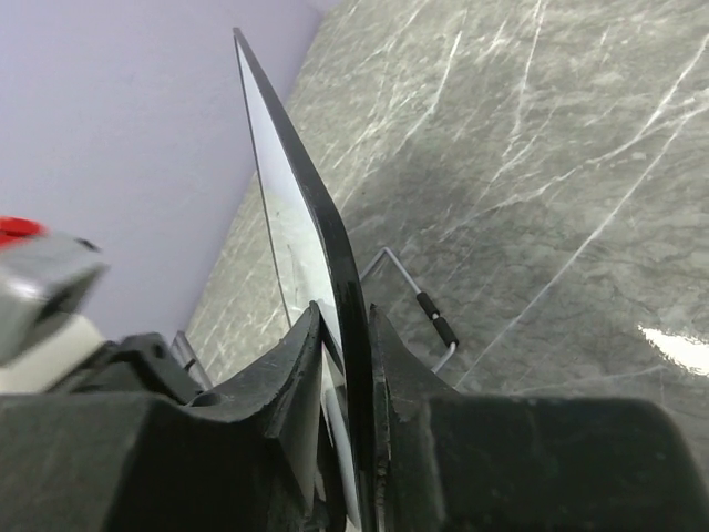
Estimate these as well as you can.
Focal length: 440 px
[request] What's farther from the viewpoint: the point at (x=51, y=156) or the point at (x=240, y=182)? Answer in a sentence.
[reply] That's the point at (x=240, y=182).
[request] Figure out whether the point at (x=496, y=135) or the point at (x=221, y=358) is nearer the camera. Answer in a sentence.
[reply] That would be the point at (x=496, y=135).
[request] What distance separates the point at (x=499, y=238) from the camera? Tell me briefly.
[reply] Maybe 33.8 cm.
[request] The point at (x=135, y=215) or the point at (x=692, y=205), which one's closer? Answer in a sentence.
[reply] I'd say the point at (x=692, y=205).
